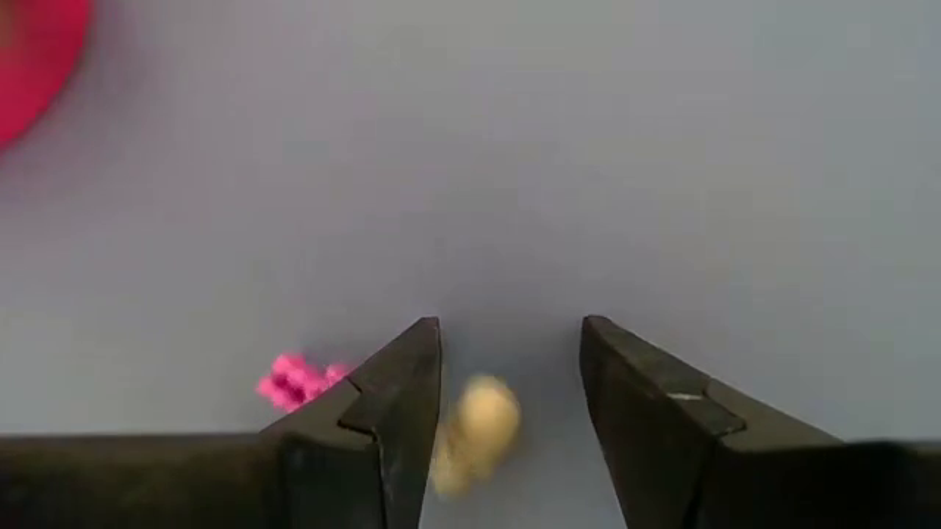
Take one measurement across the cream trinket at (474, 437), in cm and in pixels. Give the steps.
Real size ≈ 2.8 cm
Edge pixels: (441, 495), (506, 385)
Size in the image = √((506 - 441)² + (495 - 385)²) = 128 px
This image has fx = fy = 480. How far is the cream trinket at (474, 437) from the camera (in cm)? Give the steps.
Distance = focal length × real size / size in the image = 480 × 2.8 / 128 = 10.5 cm
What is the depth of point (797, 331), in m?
0.104
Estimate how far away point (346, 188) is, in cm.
11.4
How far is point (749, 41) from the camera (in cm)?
11.0
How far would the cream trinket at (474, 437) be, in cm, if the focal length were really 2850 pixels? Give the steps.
Distance = focal length × real size / size in the image = 2850 × 2.8 / 128 = 62.3 cm
